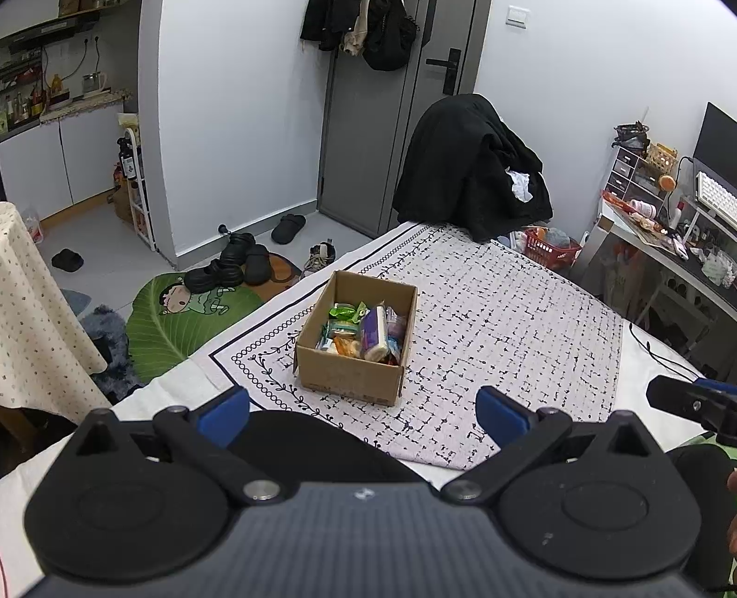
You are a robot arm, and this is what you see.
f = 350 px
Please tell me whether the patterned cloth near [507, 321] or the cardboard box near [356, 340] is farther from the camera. the patterned cloth
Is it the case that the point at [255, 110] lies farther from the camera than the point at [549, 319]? yes
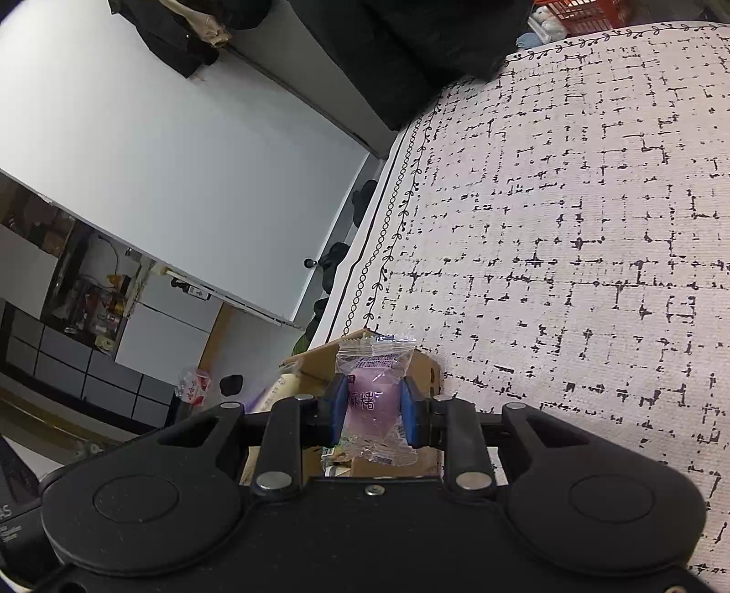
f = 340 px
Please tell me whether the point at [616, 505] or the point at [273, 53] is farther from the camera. the point at [273, 53]
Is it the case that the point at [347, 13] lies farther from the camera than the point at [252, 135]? no
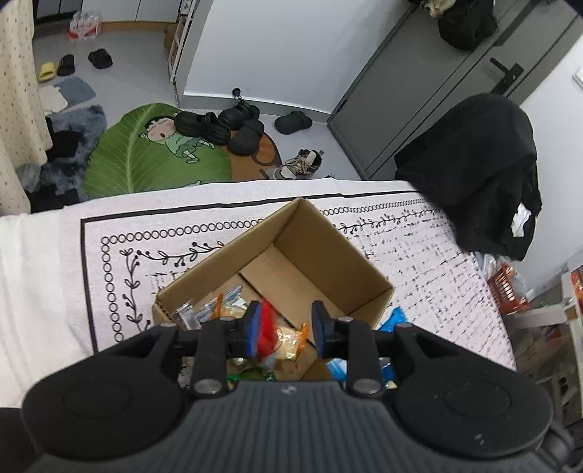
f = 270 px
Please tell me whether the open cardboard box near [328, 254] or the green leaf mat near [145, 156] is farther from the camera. the green leaf mat
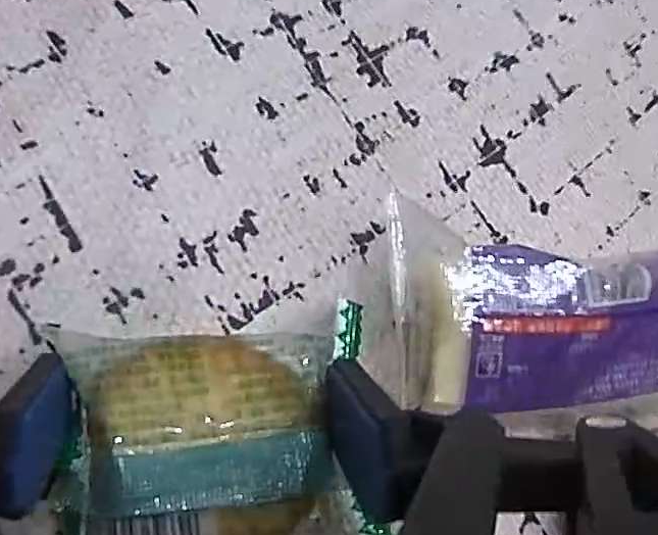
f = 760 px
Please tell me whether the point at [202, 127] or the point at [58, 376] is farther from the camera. the point at [202, 127]
